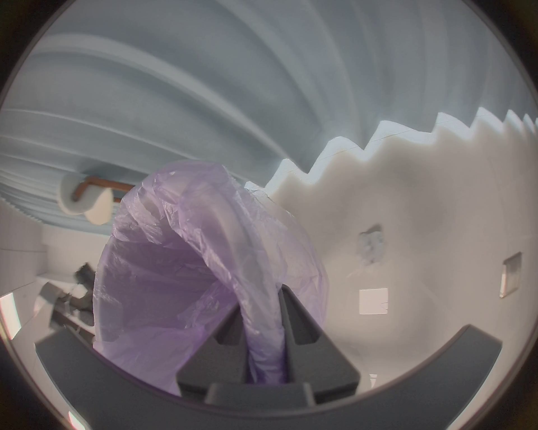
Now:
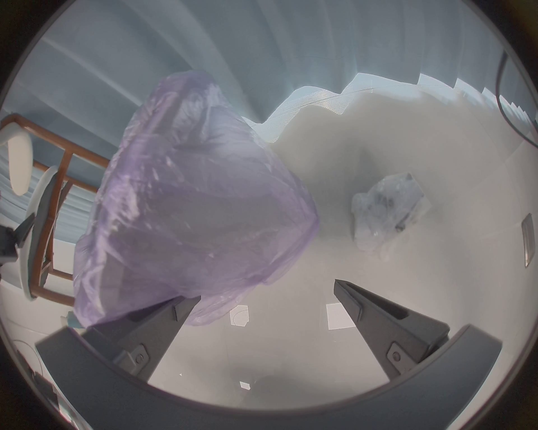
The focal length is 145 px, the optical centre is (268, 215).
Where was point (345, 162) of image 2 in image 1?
[360, 209]
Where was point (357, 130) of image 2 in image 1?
[372, 183]
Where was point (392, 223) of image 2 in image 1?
[370, 257]
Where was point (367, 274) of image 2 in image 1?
[362, 275]
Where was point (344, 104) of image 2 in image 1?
[367, 154]
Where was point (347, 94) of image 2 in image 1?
[373, 142]
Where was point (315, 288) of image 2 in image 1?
[335, 279]
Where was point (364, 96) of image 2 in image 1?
[383, 145]
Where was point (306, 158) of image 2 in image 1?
[336, 202]
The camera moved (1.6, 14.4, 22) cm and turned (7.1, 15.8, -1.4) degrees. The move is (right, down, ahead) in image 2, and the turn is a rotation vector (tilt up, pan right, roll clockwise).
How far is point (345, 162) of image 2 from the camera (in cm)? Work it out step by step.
Match in image 1: (360, 209)
Lens distortion: too large to triangulate
Estimated depth ≈ 25.4 cm
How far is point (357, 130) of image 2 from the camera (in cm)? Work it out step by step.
Match in image 1: (372, 183)
Lens distortion: too large to triangulate
Estimated depth ≈ 25.9 cm
